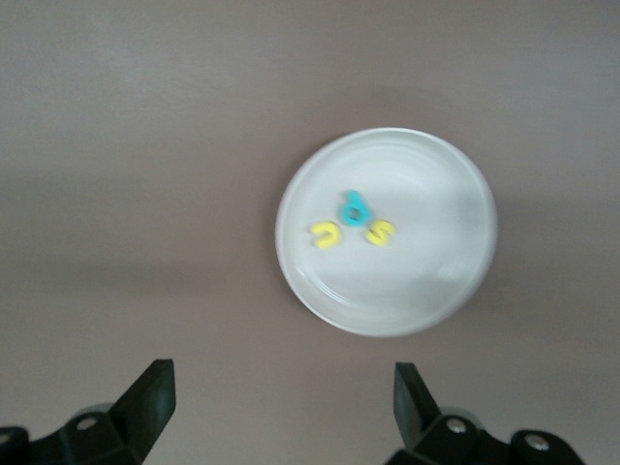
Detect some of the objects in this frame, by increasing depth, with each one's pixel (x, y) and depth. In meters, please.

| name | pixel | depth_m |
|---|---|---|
| white plate | [441, 208] | 0.354 |
| blue letter | [356, 212] | 0.355 |
| yellow letter | [379, 233] | 0.356 |
| yellow letter | [328, 233] | 0.359 |

